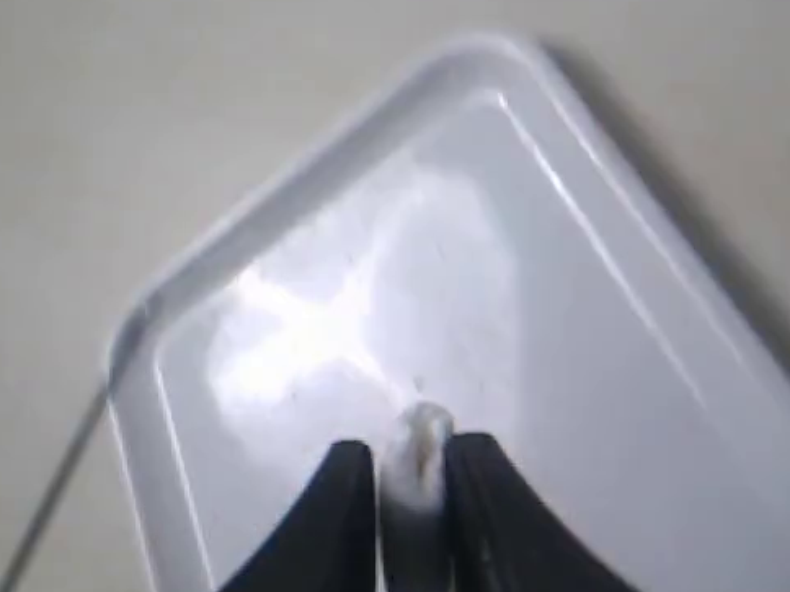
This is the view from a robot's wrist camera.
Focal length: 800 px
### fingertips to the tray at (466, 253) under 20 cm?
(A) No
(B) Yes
B

